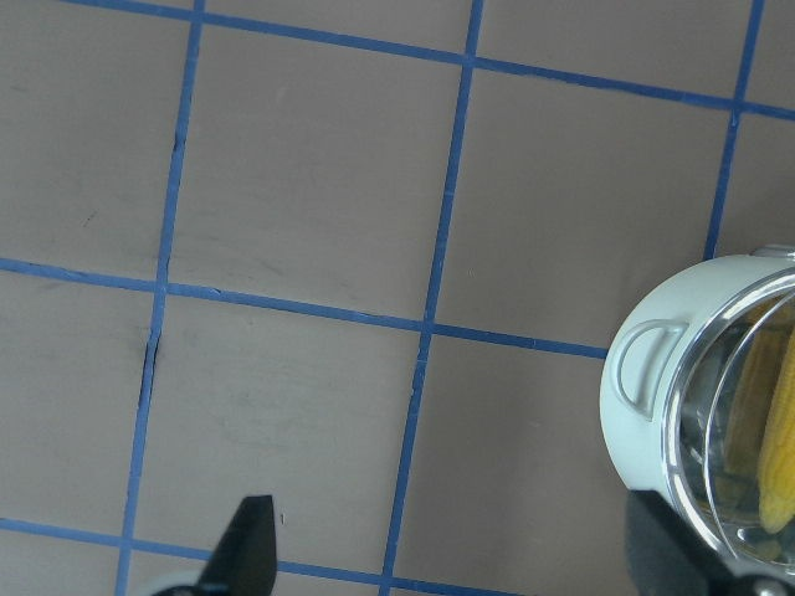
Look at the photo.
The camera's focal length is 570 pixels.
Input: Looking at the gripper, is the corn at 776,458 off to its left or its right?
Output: Right.
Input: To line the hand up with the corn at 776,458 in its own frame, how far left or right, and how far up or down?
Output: Right by 278 millimetres and down by 95 millimetres.
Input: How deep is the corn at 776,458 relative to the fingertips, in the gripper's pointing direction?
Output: 273 millimetres.
